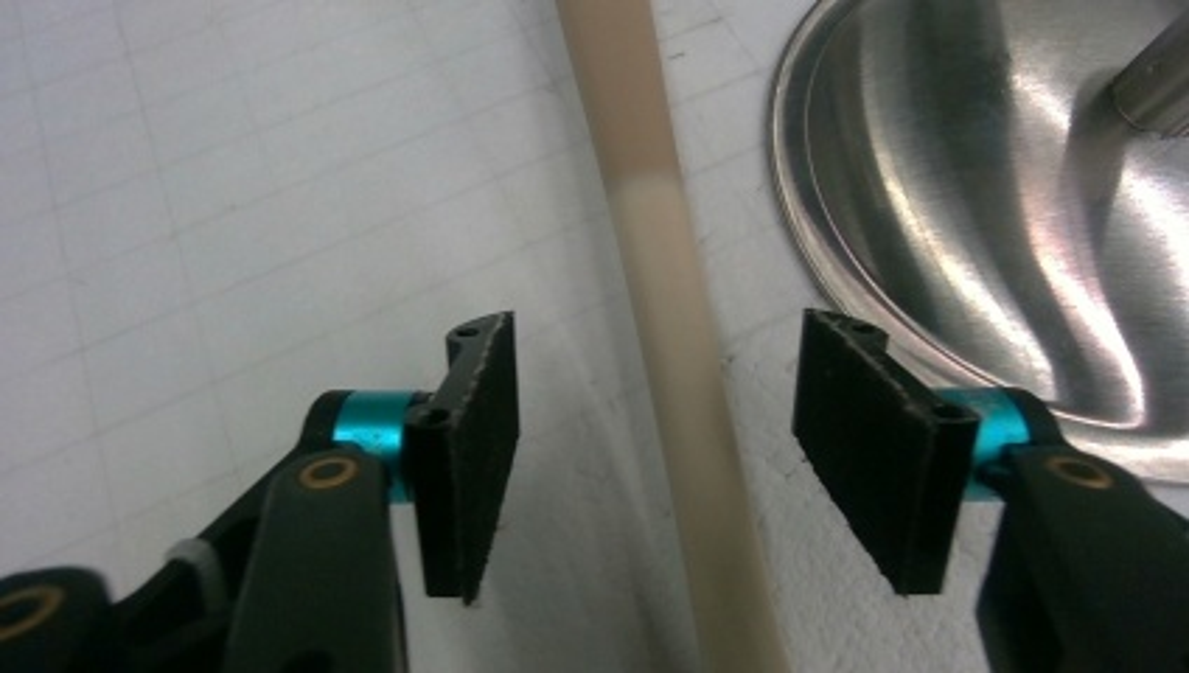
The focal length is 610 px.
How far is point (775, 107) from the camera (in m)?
0.14
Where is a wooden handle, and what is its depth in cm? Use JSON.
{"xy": [609, 29], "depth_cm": 15.2}
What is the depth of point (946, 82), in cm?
13.8
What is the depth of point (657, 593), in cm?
11.0
